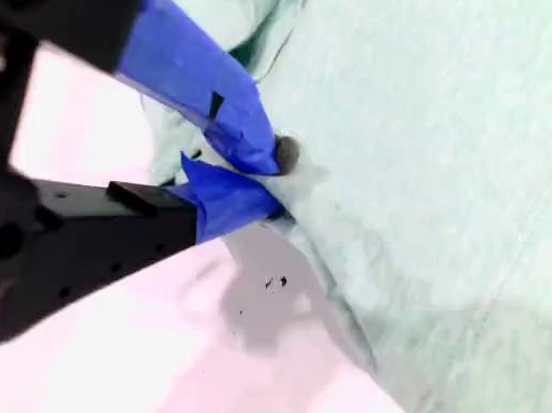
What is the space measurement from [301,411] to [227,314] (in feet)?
0.171

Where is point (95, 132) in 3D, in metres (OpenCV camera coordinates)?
(-0.096, -0.045, 0.265)

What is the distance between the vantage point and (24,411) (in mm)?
281

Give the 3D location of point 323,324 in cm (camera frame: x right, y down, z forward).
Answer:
(1.8, 5.0, 17.8)

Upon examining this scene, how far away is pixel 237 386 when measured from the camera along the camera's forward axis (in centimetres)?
20.0

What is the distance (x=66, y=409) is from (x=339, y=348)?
0.166 metres

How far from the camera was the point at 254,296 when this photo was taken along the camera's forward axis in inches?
7.77

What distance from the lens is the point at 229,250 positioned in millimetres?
206

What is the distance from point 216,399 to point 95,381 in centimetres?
7.8

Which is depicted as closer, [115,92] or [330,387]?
[330,387]

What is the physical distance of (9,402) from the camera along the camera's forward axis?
29.0cm

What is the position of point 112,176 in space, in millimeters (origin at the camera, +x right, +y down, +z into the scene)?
(-84, -18, 254)

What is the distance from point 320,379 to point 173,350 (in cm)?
7.6

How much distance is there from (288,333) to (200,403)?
0.191ft

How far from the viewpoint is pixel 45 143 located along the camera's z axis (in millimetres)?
288

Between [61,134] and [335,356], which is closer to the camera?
[335,356]

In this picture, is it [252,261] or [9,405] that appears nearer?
[252,261]

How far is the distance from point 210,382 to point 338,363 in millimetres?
64

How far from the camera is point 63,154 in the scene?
27.9 centimetres

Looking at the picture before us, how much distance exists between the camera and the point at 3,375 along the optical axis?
295mm

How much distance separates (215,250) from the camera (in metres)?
0.211
